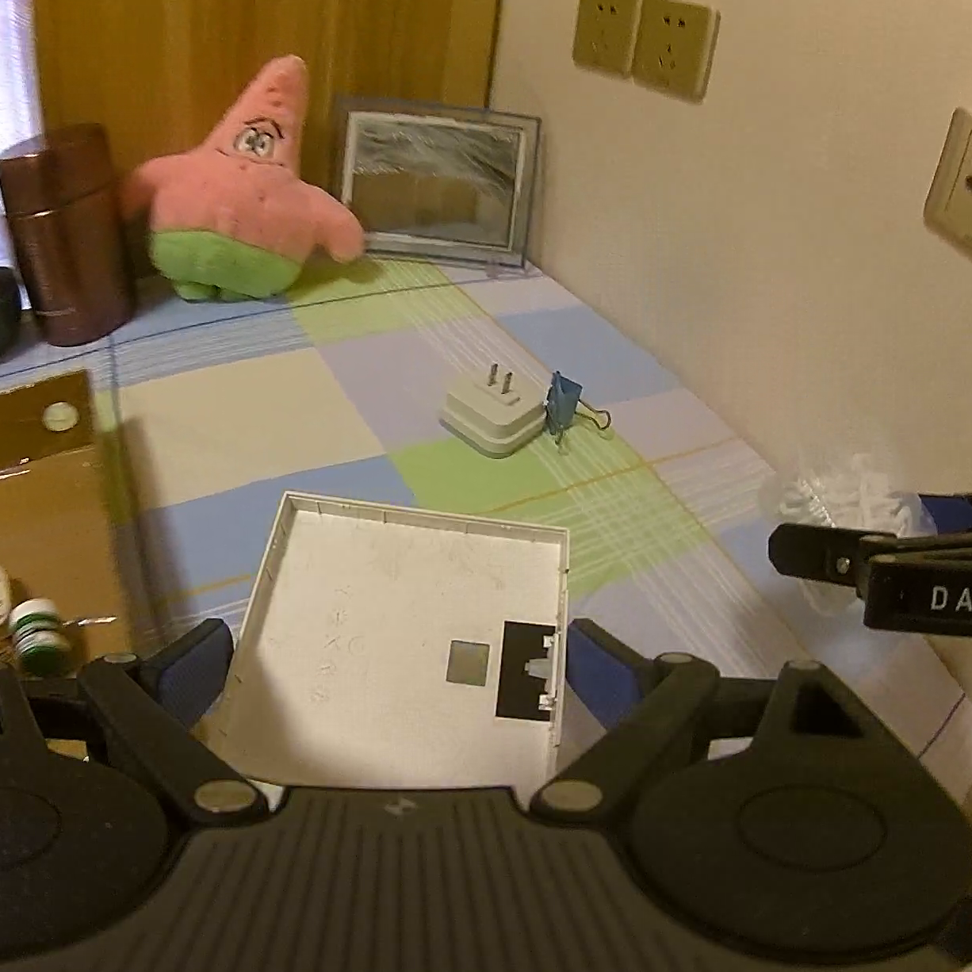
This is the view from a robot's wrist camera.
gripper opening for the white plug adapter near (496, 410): 0.067 meters
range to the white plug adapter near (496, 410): 0.396 meters
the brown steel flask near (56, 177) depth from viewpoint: 0.382 meters
